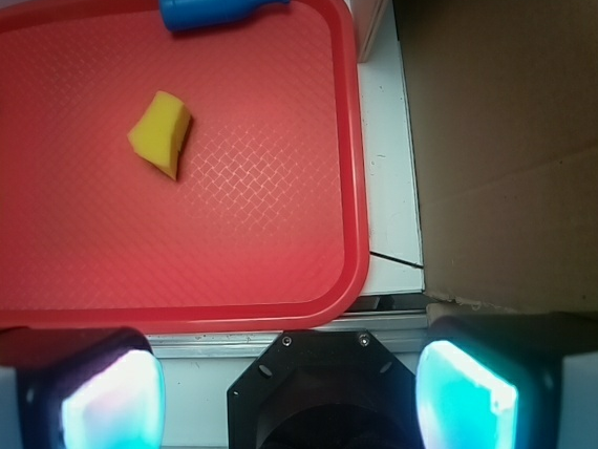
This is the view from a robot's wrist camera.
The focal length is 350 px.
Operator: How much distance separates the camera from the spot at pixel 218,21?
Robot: 29.9cm
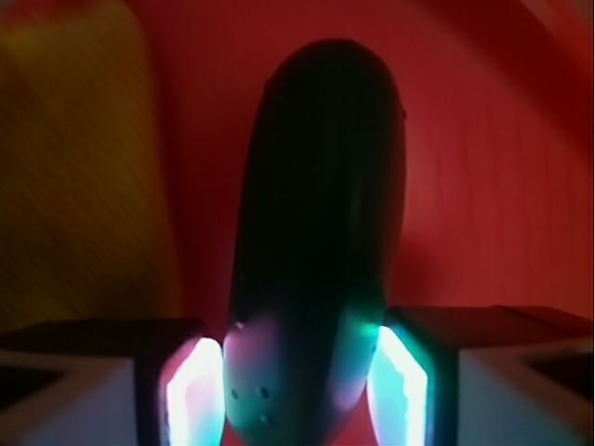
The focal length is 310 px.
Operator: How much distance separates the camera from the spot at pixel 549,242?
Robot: 11.2cm
